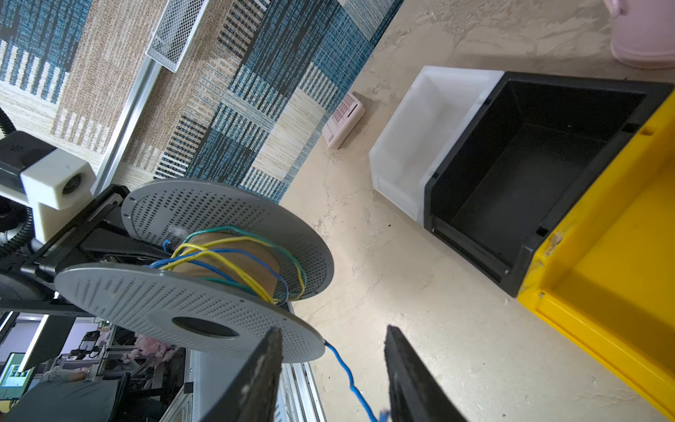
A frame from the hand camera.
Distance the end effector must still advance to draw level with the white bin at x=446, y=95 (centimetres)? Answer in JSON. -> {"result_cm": 33}
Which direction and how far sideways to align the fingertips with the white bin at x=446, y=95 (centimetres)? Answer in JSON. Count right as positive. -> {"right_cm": 18}
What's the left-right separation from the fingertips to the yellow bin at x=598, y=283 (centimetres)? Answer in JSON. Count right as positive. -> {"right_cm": 24}
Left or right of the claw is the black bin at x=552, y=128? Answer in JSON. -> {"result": "right"}
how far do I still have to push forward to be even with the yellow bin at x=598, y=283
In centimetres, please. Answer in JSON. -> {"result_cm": 10}
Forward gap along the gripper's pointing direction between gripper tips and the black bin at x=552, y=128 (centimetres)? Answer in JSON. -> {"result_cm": 22}
